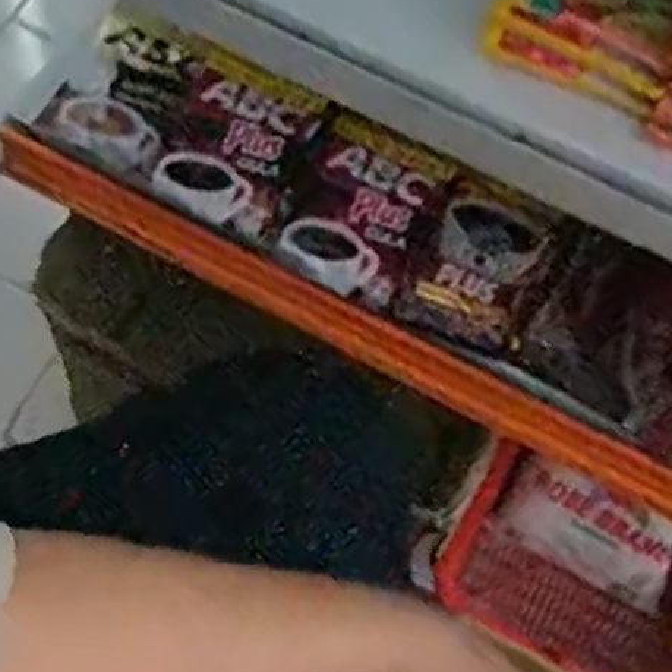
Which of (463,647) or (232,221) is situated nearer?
(463,647)

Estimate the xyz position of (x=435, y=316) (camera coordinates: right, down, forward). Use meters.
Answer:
(0.056, -0.010, 0.574)

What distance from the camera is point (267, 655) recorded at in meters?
0.381

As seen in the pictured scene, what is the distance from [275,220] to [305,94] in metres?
0.076

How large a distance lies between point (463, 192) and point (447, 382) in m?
0.111

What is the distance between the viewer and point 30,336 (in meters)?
1.136

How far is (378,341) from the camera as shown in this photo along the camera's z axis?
582 millimetres

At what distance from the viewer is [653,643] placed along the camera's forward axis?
2.608ft

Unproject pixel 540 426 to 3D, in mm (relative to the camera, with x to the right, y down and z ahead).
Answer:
(118, 53, 580)

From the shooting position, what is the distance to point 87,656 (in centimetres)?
36.4

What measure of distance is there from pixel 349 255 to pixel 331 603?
0.240 m

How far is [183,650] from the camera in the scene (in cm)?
37.7

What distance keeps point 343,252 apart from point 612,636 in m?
0.430

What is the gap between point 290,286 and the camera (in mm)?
579

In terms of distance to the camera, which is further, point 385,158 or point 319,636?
point 385,158

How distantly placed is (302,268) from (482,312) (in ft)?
0.347

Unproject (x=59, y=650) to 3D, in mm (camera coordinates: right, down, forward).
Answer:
(-104, 119, 361)

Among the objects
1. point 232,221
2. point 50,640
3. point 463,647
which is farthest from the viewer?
point 232,221

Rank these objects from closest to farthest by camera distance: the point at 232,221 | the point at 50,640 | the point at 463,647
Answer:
1. the point at 50,640
2. the point at 463,647
3. the point at 232,221

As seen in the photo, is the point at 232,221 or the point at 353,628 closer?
the point at 353,628

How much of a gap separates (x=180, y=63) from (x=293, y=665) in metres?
0.386

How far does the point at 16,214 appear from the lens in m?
1.098

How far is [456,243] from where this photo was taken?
1.907 feet
